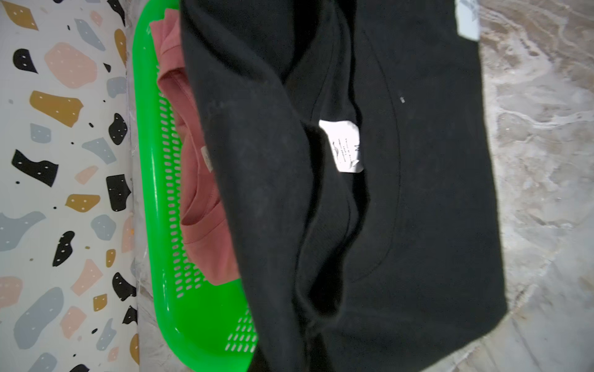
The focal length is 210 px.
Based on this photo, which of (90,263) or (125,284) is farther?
(125,284)

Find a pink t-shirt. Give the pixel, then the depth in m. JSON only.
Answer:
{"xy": [199, 199], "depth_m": 0.209}

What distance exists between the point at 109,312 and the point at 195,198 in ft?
0.913

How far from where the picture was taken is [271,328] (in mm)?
72

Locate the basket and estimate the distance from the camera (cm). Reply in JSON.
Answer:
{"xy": [154, 161], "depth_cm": 21.0}

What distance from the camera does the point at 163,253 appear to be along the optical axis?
20.7 cm

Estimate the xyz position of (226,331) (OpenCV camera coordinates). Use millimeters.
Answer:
(-78, 151, 240)

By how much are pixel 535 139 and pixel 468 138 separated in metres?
0.086

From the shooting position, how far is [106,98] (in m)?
0.341

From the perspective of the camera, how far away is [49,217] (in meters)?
0.267

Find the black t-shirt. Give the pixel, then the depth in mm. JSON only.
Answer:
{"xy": [385, 193], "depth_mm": 145}

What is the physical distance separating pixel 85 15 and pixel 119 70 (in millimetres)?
72

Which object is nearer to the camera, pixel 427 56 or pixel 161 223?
pixel 427 56

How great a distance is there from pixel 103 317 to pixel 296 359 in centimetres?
40.6

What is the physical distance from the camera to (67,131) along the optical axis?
0.953ft

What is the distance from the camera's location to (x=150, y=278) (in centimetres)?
33.5

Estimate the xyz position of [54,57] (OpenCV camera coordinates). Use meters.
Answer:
(-0.326, -0.170, 0.282)

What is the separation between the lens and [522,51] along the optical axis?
220mm

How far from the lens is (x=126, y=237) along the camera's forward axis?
0.354 meters

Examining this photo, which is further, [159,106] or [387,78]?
[159,106]
